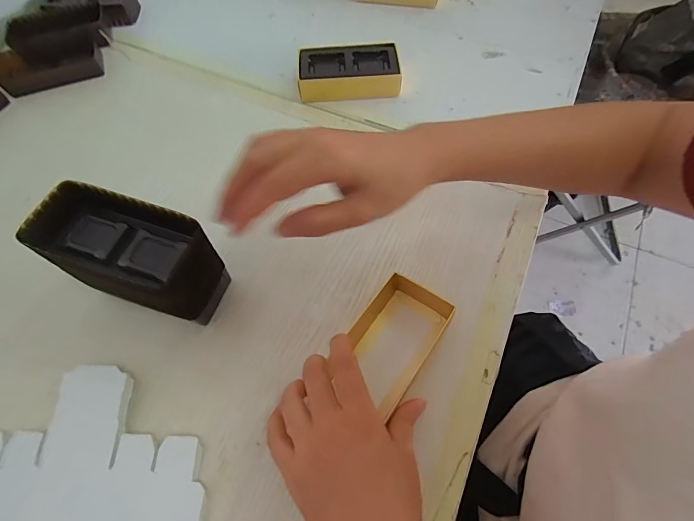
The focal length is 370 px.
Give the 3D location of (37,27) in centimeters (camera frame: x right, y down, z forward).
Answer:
(-39.4, -29.7, 46.9)

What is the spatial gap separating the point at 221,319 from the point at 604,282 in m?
1.15

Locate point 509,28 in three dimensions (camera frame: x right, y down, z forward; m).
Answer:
(0.209, -0.297, 0.471)

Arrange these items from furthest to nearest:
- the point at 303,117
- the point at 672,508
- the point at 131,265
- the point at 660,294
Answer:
the point at 660,294
the point at 303,117
the point at 131,265
the point at 672,508

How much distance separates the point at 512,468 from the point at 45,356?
42.7cm

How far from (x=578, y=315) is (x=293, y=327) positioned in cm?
102.3

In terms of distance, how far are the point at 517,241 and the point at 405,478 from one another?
231 mm

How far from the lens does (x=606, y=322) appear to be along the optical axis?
1040mm

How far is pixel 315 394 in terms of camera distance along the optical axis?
0.24 m

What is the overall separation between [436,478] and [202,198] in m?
0.34

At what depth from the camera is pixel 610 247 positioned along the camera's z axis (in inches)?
39.78

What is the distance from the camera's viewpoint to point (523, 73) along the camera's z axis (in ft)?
1.46

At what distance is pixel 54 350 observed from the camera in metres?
0.32

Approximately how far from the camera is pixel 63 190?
0.27m

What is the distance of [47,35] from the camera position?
467mm

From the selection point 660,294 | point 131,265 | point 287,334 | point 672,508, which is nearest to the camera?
point 672,508

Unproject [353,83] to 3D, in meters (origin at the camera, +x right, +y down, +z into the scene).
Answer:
(0.008, -0.198, 0.411)

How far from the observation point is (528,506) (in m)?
0.32

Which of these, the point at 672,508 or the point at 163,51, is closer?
the point at 672,508

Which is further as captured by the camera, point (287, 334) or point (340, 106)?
point (340, 106)

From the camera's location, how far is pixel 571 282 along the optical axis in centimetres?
109.3

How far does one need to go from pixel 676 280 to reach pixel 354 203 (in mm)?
1242

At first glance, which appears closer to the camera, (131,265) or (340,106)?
(131,265)
